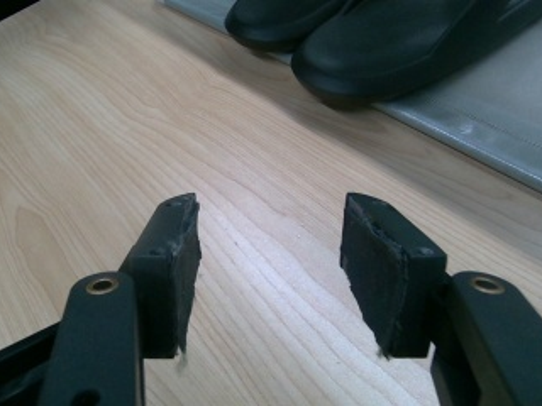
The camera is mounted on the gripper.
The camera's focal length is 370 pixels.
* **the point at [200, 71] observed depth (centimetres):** 32.1
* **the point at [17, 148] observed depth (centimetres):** 29.4
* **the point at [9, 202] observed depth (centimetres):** 26.1
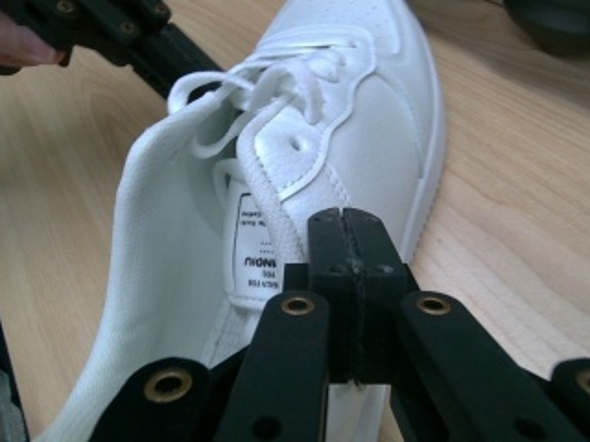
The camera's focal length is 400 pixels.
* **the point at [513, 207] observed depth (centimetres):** 18.4
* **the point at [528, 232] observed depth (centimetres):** 17.7
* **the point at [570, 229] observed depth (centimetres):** 17.2
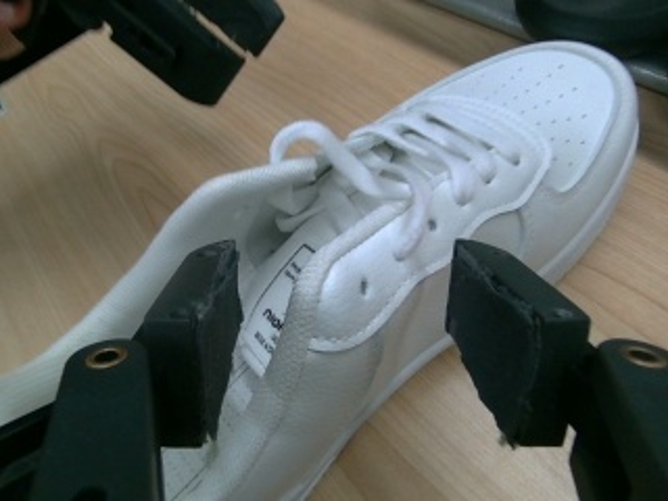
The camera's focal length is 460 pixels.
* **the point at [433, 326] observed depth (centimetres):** 16.8
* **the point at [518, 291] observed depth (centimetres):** 7.8
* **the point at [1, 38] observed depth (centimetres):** 15.9
